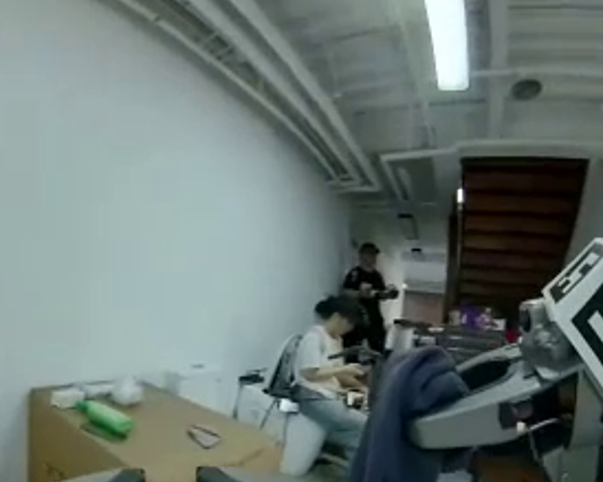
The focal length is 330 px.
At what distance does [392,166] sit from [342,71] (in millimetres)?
1243

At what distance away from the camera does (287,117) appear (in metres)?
2.576

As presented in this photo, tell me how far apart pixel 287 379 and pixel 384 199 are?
324.9 centimetres

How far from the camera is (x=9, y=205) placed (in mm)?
877

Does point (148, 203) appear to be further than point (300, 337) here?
No

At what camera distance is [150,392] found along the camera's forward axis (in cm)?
125.2

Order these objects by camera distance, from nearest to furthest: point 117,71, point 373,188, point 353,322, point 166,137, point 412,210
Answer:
point 117,71
point 166,137
point 353,322
point 373,188
point 412,210

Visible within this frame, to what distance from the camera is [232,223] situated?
216.5cm

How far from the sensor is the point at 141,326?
4.690ft

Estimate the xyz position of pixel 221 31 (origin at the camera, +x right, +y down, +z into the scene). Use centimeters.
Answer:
(-34.6, -112.9, 166.6)

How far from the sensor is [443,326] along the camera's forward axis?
9.750 ft

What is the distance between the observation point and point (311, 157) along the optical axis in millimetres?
3414

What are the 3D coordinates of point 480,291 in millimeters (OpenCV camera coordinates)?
(2274, 554, 4274)

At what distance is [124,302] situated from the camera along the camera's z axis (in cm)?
133.8

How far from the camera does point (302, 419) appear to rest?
1911mm

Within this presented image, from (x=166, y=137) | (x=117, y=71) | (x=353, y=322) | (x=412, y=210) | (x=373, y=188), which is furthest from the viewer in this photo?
(x=412, y=210)

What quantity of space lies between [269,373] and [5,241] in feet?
5.824

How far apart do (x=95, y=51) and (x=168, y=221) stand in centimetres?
89.8

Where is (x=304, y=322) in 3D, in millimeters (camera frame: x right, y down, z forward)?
(54, 782, 3265)

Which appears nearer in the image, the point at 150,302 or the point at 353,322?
the point at 150,302

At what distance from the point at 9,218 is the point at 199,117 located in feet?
4.159

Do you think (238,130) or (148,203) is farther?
(238,130)

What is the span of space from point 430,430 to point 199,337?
180.8 cm
